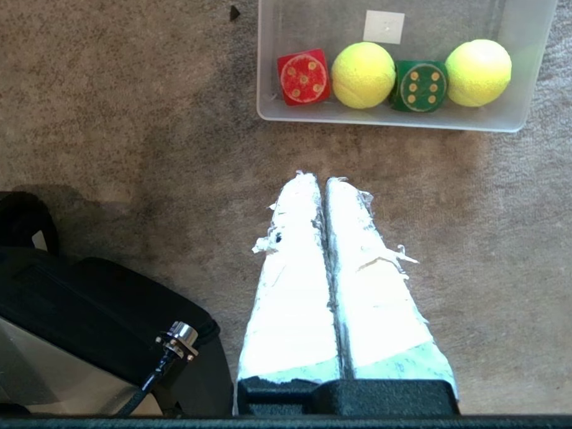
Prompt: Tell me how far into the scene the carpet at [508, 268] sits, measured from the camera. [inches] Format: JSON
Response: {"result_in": 21.0}

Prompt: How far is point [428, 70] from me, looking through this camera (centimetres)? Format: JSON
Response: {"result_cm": 39.3}

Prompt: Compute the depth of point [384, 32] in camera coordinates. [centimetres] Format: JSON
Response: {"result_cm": 42.6}

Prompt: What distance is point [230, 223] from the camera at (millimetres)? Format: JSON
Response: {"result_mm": 513}

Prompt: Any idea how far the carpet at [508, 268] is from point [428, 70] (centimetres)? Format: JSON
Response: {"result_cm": 30.2}

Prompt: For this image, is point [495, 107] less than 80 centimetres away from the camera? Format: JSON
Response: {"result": true}

